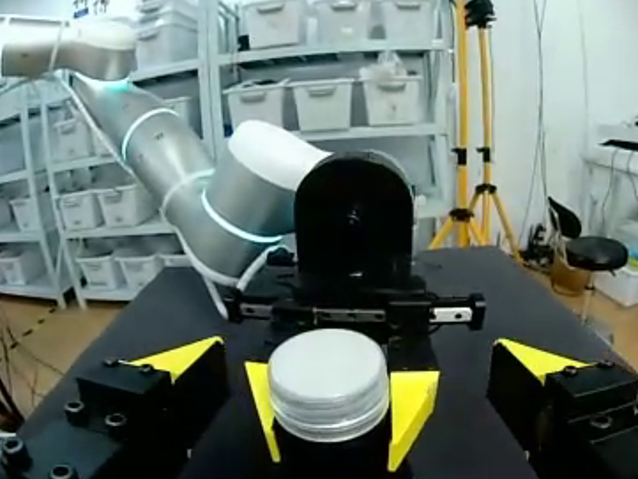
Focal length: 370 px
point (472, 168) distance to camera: 7.0 feet.
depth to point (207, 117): 5.5 feet.
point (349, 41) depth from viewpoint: 5.2 feet.
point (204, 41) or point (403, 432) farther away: Point (204, 41).
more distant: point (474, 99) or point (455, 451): Point (474, 99).
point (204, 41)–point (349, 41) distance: 2.3 feet.
